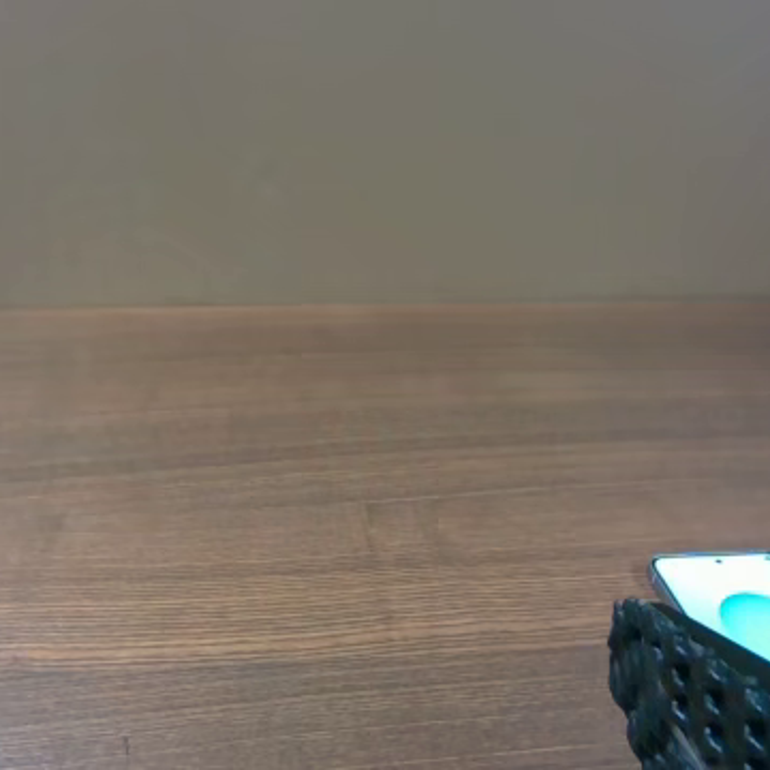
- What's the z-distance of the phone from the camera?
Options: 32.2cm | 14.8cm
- 32.2cm
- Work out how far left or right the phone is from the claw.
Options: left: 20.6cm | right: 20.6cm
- right: 20.6cm
